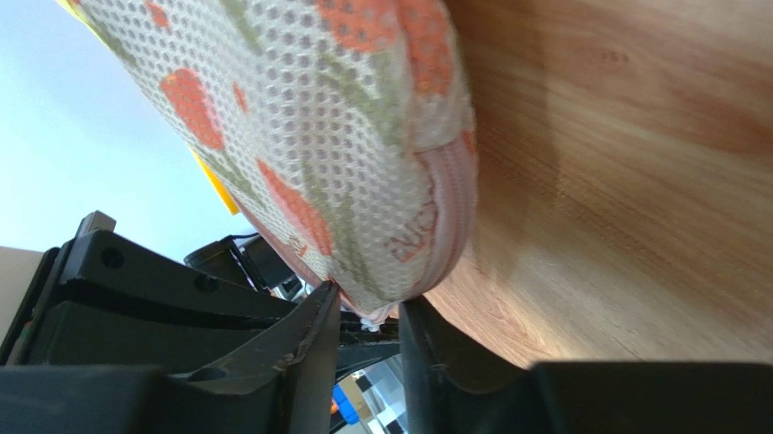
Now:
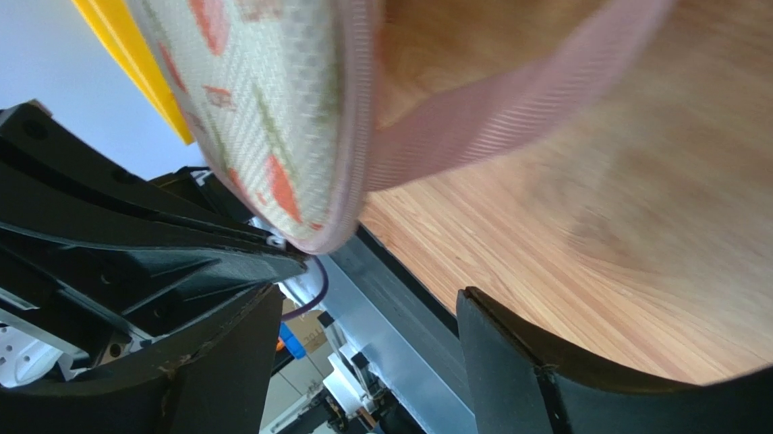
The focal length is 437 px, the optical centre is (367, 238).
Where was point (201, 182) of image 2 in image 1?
[242, 249]
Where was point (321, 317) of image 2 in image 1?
[359, 380]
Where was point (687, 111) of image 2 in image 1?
[517, 222]
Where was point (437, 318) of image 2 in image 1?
hidden
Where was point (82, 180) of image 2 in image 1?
moved
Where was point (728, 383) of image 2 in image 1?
on the gripper
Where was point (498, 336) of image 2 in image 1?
on the gripper
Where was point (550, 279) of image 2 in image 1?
hidden
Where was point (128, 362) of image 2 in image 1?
on the gripper
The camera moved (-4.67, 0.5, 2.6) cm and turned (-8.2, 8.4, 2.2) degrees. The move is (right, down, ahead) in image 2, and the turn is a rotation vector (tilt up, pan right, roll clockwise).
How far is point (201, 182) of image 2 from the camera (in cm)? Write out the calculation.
Match in image 1: (242, 249)
Lens distortion: small
Corrected for the turn = (242, 249) rotated by (8.2, -8.4, -2.2) degrees = (167, 191)
Disparity in x = 167 - 201 = -34 px
Pixels from centre = 167 - 367 = -200 px
Depth = (focal length * move right - pixels from centre * move ahead) / disparity = (437 * (-4.67) - (-200) * 2.6) / (-34) = (-2040.79 - (-520)) / (-34) = -1520.79 / (-34) = 44.7 cm
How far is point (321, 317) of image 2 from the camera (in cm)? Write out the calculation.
Match in image 1: (359, 380)
Lens distortion: small
Corrected for the turn = (359, 380) rotated by (8.2, -8.4, -2.2) degrees = (300, 316)
Disparity in x = 300 - 321 = -21 px
Pixels from centre = 300 - 367 = -67 px
Depth = (focal length * move right - pixels from centre * move ahead) / disparity = (437 * (-4.67) - (-67) * 2.6) / (-21) = (-2040.79 - (-174.2)) / (-21) = -1866.59 / (-21) = 88.9 cm
